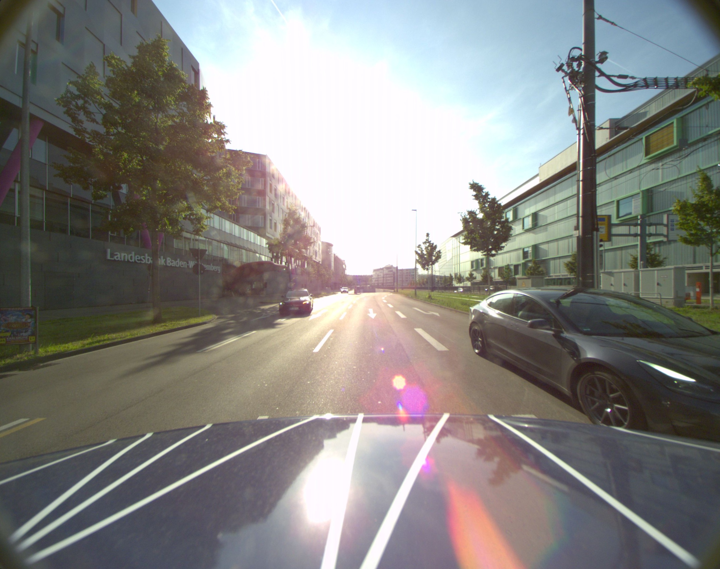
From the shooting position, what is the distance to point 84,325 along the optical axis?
11082 mm

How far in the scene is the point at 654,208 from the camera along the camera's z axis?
33.4 m

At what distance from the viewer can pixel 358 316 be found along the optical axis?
13.9 meters

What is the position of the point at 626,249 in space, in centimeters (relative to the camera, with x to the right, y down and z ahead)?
(3873, -547, 3698)

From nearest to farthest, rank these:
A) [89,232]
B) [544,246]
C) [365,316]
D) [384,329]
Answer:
[384,329] < [365,316] < [89,232] < [544,246]

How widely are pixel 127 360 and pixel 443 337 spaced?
8.48m

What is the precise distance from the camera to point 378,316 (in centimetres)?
1305

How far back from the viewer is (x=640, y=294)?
15.1m

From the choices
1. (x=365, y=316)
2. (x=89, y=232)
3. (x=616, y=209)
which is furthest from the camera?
(x=616, y=209)

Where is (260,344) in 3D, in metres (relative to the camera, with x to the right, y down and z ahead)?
(-3.01, 1.71, 7.55)

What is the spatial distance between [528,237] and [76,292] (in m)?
73.2

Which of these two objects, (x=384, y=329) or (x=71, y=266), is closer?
(x=384, y=329)

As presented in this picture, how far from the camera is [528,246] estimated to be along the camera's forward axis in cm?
5831

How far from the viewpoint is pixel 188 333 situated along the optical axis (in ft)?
32.2

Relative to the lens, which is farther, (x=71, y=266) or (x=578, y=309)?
(x=71, y=266)

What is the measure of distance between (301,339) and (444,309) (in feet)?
33.6

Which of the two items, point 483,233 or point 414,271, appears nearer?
point 483,233

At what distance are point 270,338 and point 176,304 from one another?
62.8 feet

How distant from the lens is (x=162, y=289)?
24.5 metres

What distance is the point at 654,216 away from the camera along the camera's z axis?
3323cm

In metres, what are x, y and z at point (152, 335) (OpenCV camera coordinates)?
(-7.37, 1.70, 8.93)

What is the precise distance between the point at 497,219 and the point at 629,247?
40.2m

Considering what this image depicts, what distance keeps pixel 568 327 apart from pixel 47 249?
84.2 feet
